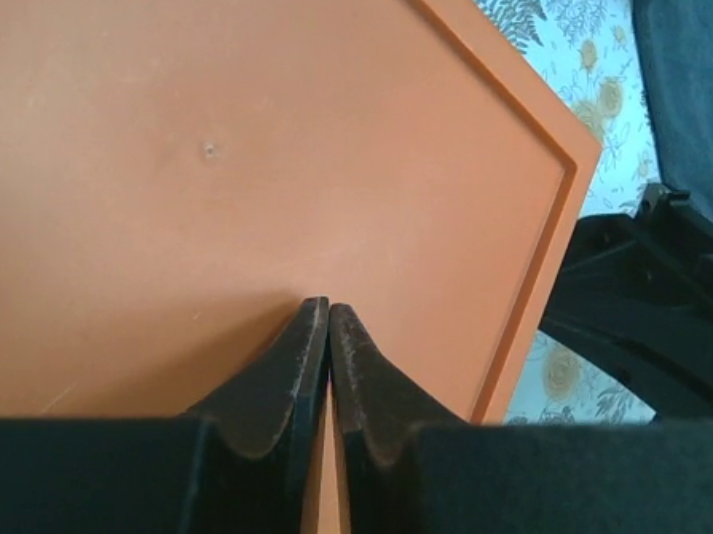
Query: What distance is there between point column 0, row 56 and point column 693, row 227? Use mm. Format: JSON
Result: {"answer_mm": 255}
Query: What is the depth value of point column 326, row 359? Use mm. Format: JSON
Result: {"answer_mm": 120}
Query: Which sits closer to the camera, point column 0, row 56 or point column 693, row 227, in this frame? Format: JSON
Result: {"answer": "point column 0, row 56"}
